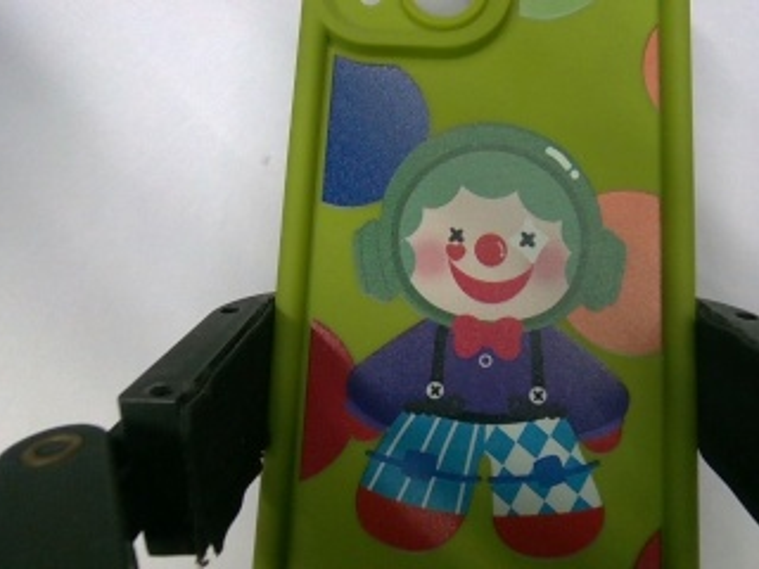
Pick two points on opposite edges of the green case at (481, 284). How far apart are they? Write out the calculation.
Real size: about 6.4 cm
Edges: (278, 284), (693, 284)
Size in the image = 693 - 278 = 415 px
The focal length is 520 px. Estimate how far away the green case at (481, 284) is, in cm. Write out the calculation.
Depth = focal length * real size / size in the image = 520 * 6.4 / 415 = 8.0 cm
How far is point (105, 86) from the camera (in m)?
0.136
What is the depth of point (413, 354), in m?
0.079
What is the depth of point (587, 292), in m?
0.080
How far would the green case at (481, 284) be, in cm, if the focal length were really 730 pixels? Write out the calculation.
Depth = focal length * real size / size in the image = 730 * 6.4 / 415 = 11.3 cm
